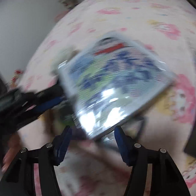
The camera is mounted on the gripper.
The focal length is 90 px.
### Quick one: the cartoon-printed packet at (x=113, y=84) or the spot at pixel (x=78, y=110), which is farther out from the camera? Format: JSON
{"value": "spot at pixel (x=78, y=110)"}

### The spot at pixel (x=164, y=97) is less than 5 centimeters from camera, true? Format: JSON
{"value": false}

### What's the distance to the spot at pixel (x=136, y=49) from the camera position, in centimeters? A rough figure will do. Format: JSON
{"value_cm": 13}

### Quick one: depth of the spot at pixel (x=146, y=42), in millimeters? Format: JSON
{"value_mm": 148}

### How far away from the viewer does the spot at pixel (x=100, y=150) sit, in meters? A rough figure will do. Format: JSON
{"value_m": 0.13}

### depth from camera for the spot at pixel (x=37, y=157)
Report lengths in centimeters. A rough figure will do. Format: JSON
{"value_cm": 6}

